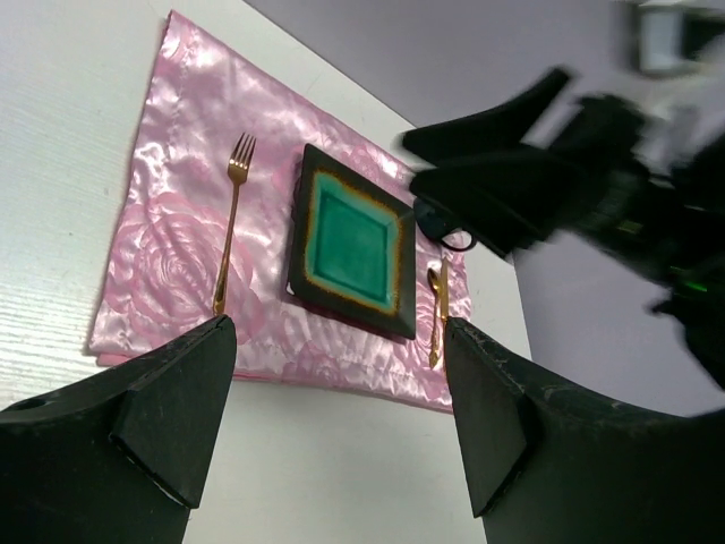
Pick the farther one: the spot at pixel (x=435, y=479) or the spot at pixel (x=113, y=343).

The spot at pixel (x=435, y=479).

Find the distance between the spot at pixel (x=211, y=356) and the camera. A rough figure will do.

12 centimetres.

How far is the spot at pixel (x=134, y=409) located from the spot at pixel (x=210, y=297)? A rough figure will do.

35 centimetres.

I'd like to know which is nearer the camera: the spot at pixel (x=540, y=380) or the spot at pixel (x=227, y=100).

The spot at pixel (x=540, y=380).

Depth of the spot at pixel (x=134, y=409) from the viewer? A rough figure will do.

8 centimetres.

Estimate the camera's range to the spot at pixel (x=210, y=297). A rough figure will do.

42 centimetres.

